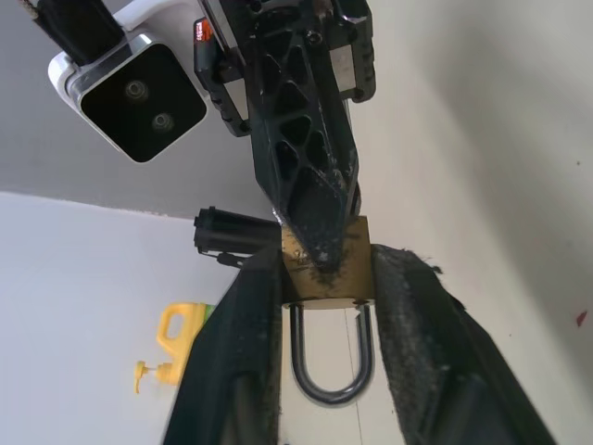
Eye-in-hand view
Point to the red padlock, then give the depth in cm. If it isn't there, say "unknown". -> unknown
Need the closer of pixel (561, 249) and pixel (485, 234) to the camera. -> Pixel (561, 249) is in front.
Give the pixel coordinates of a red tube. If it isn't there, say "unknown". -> unknown
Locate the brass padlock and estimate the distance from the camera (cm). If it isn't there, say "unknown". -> (354, 276), 9.1 cm
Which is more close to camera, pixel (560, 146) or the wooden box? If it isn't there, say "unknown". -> unknown
